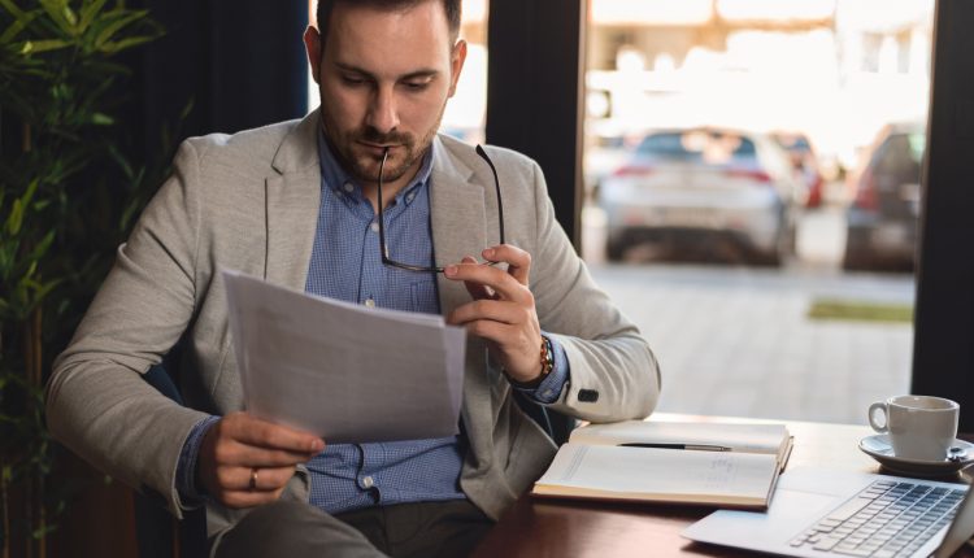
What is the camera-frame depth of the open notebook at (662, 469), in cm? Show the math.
Edge pixels: (553, 460), (785, 466)
Actual size across the view ≈ 28.0 cm
Size in the image = √((785 - 553)² + (466 - 460)²) = 232 px
Focal length ≈ 1130 px
Depth = focal length · actual size / size in the image = 1130 · 28.0 / 232 = 136.4 cm
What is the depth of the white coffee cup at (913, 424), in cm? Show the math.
Edge pixels: (868, 421), (959, 421)
Actual size across the view ≈ 11.1 cm
Size in the image = 959 - 868 = 91 px
Depth = focal length · actual size / size in the image = 1130 · 11.1 / 91 = 137.8 cm
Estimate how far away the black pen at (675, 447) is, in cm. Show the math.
Edge pixels: (622, 444), (732, 449)
Actual size across the view ≈ 14.0 cm
Size in the image = √((732 - 622)² + (449 - 444)²) = 110 px
Depth = focal length · actual size / size in the image = 1130 · 14.0 / 110 = 143.8 cm
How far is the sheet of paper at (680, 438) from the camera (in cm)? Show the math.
Edge pixels: (576, 428), (789, 439)
Actual size across the view ≈ 28.1 cm
Size in the image = √((789 - 576)² + (439 - 428)²) = 213 px
Depth = focal length · actual size / size in the image = 1130 · 28.1 / 213 = 149.1 cm
